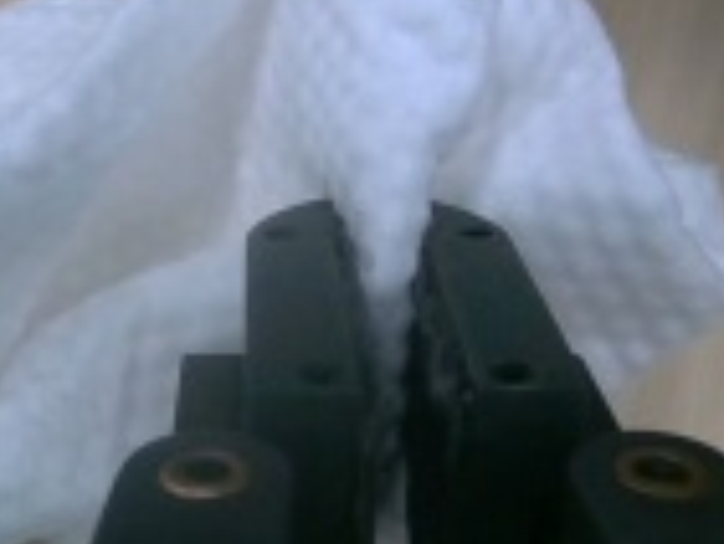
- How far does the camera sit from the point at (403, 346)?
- Depth: 9.3 cm.
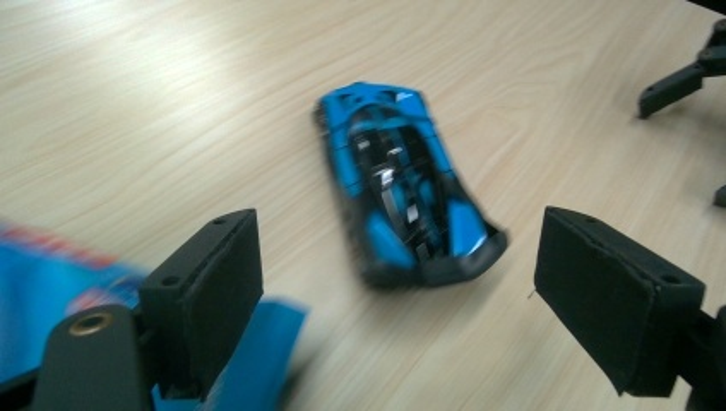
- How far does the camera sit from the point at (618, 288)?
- Depth: 6.8 cm.
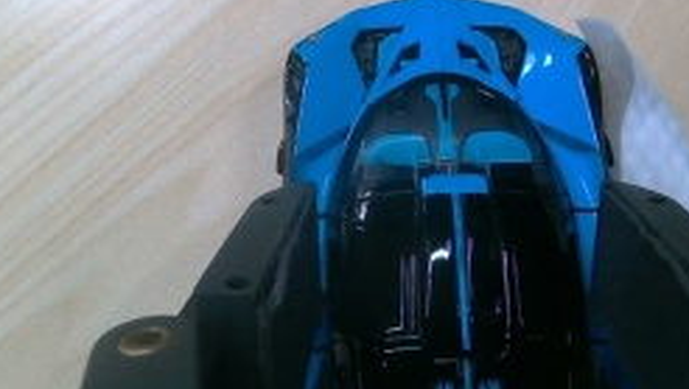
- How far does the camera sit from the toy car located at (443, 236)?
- Depth: 8.8 cm.
